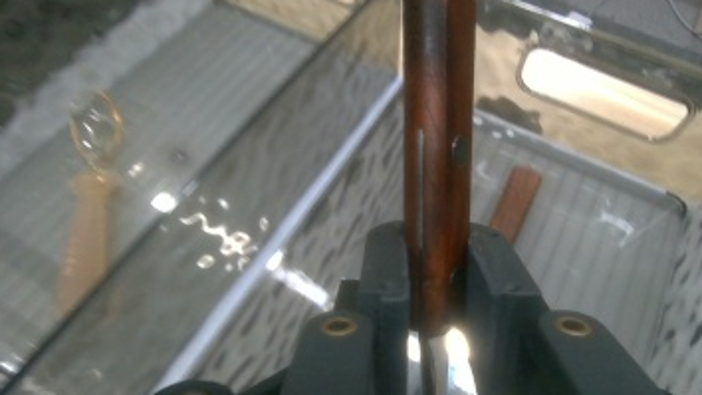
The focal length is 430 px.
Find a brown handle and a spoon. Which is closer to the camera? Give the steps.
Brown handle: at (84, 263), depth ≈ 21.6 cm
Spoon: at (96, 124), depth ≈ 25.2 cm
Depths: 21.6 < 25.2
Closer to the camera: brown handle
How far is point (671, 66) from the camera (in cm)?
19.0
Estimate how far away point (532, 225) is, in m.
0.237
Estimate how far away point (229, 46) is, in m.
0.288
